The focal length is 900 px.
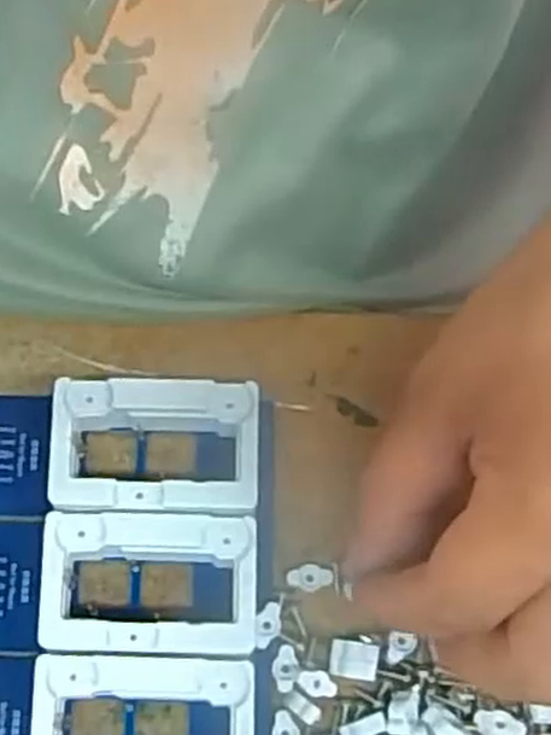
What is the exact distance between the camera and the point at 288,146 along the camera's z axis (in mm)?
271

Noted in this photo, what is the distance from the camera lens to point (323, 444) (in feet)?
0.934

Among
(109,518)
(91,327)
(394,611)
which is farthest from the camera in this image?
(91,327)

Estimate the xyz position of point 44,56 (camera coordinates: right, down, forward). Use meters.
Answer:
(-0.062, -0.079, 0.252)

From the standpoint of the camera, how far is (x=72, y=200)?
26.7 centimetres

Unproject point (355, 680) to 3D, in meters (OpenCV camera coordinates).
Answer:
(0.024, 0.091, 0.252)

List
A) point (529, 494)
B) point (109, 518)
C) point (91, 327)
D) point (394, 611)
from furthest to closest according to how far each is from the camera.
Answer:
point (91, 327), point (109, 518), point (394, 611), point (529, 494)

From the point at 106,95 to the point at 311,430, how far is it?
112 millimetres

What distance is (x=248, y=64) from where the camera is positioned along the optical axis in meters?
0.258

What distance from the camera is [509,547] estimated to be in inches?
8.00

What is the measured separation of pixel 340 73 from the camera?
0.262 m

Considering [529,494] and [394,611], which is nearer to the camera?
[529,494]

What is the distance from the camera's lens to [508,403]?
0.207 m

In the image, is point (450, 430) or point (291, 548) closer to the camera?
point (450, 430)

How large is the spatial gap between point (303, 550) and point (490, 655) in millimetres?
70

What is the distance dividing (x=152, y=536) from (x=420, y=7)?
0.150 metres

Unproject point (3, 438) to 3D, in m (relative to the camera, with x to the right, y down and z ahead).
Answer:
(-0.085, 0.022, 0.274)

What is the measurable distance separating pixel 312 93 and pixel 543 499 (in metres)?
0.129

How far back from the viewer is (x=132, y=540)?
0.820 ft

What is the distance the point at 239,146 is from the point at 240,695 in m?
0.152

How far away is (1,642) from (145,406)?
82 millimetres

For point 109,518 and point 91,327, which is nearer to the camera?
point 109,518

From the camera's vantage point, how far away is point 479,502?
0.207 meters
